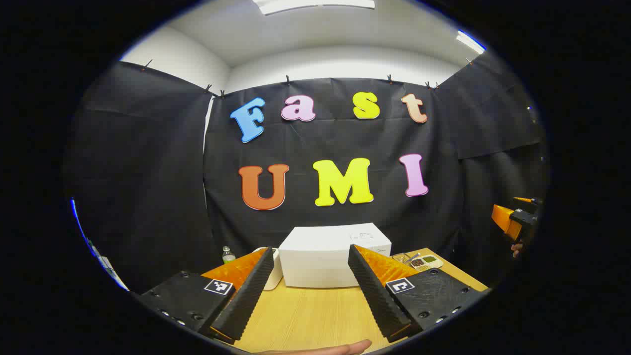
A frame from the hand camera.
Question: At what distance from the camera does the spot at column 271, row 244 appear? I need it in centimetres. Reply in plain English.
Answer: That's 84.0 cm.

Question: Tell me the distance from the viewpoint to the spot at column 286, row 297. I need it in centimetres. Reply in plain English.
Answer: 41.6 cm, roughly.

Question: Depth estimate for the spot at column 390, row 121, please. I need it in centimetres. Reply in plain English.
Answer: That's 87.8 cm.

Question: If I'm looking through this camera, how far away is the spot at column 228, row 207? I need it in centimetres. Reply in plain English.
Answer: 84.8 cm.

Question: 46 cm: is the spot at column 418, row 237 farther than that from the camera? Yes or no?
Answer: yes

Question: what is distance between the spot at column 390, row 121 and the spot at column 286, row 297
I need it in centimetres. Reply in plain English.
Answer: Around 116.5 cm.

Question: Estimate the camera's range to the spot at column 354, row 139. I need it in centimetres. Reply in plain English.
Answer: Maybe 88.5 cm.

